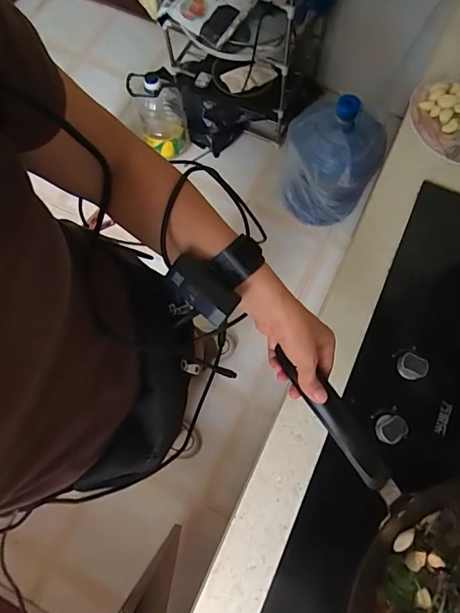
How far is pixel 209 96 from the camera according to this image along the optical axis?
1.407 meters

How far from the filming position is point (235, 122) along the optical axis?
149.9 cm

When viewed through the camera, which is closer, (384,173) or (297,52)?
(384,173)

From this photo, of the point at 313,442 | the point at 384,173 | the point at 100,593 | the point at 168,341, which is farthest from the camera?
the point at 100,593

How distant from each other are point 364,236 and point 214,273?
0.456 metres

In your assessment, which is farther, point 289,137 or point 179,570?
point 289,137

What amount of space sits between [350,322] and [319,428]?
0.162 metres

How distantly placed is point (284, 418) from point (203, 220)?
1.211 ft

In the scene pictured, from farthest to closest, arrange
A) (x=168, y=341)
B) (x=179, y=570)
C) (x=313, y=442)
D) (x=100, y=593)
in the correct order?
(x=100, y=593) → (x=179, y=570) → (x=313, y=442) → (x=168, y=341)

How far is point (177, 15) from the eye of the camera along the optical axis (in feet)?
3.932

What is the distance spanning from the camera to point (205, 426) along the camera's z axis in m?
1.354

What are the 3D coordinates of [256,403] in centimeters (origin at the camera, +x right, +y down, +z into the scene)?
(8.5, 29.7, 141.3)

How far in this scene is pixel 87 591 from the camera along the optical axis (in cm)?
129.2

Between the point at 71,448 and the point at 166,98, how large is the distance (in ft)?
4.582

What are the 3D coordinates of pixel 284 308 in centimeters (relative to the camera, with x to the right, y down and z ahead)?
(5.5, 0.1, 43.9)

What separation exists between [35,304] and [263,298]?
8.80 inches

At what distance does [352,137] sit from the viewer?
3.947 ft

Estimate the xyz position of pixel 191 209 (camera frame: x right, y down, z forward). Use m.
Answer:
(-0.037, -0.093, 0.415)

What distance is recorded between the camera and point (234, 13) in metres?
1.159

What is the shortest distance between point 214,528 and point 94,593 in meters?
0.361

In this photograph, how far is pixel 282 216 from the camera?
1.636 metres

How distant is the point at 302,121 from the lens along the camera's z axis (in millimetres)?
1245

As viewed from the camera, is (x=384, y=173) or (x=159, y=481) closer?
(x=384, y=173)
